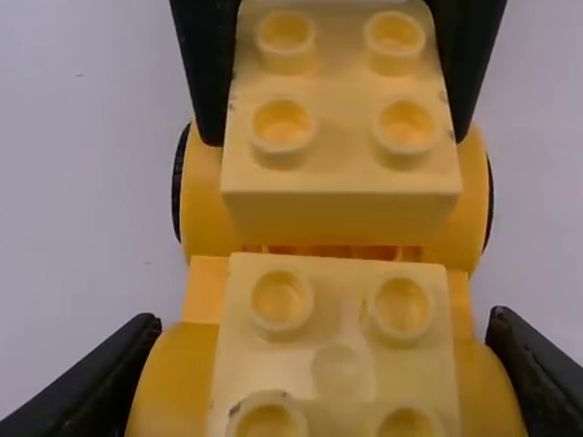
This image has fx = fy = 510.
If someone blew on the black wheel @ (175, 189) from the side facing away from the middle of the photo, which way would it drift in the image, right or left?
Right.
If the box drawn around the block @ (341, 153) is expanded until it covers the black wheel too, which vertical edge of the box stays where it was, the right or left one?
Right.
